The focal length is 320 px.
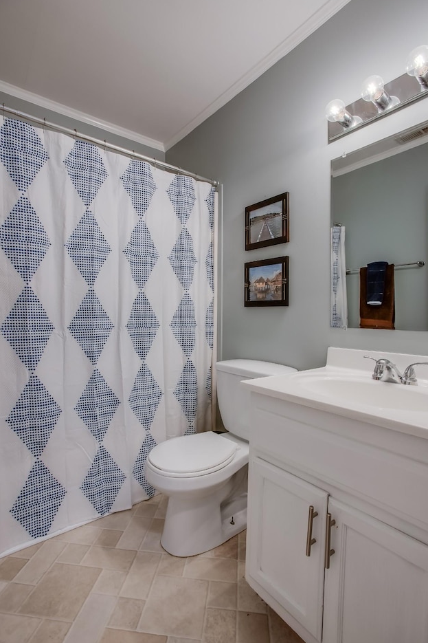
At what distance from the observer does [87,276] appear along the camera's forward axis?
5.19 feet

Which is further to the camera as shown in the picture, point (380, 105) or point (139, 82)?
point (139, 82)

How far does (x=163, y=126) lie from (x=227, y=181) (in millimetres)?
769

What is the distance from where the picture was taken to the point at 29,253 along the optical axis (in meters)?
1.43

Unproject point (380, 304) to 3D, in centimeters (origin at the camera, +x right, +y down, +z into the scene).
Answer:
(68, -7, 129)

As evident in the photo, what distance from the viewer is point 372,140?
4.27 feet

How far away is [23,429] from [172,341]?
0.86 m

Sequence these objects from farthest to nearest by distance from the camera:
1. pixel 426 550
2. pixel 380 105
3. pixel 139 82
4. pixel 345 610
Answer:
pixel 139 82
pixel 380 105
pixel 345 610
pixel 426 550

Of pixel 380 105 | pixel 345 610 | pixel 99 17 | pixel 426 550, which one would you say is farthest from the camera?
pixel 99 17

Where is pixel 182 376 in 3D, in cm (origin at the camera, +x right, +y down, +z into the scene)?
(-20, 34, 196)

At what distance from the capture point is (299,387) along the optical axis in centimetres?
106

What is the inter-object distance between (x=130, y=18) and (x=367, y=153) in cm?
128

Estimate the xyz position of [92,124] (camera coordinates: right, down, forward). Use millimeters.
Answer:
(-867, -1399, 2247)

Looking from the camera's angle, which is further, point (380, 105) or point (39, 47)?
point (39, 47)

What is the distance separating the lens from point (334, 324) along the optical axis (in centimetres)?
146

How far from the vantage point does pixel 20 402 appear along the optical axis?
1427mm

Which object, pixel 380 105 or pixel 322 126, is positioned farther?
pixel 322 126

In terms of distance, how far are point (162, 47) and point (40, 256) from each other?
4.15 feet

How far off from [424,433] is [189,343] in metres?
1.42

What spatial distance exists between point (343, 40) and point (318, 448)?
1.70 metres

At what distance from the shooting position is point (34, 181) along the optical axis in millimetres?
1429

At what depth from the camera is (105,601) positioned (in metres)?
1.18

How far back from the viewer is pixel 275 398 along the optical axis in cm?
103
